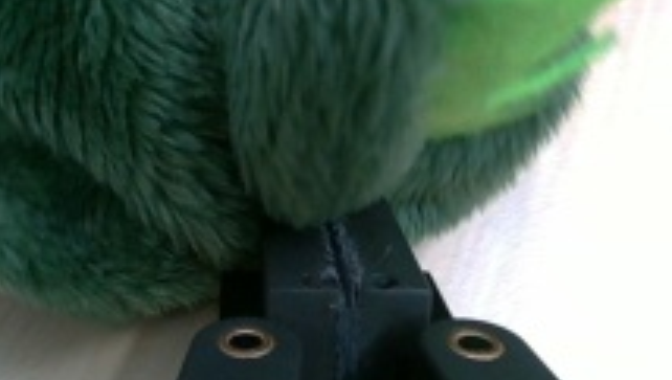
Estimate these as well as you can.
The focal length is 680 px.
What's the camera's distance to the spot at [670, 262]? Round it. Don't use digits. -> thirteen centimetres
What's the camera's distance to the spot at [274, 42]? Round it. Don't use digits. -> seven centimetres
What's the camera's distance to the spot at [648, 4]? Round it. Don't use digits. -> sixteen centimetres
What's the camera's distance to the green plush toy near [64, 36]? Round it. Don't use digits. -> eight centimetres
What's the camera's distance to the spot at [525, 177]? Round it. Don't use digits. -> fourteen centimetres
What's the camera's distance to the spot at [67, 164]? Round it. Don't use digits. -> eight centimetres
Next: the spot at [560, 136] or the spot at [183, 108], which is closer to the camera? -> the spot at [183, 108]
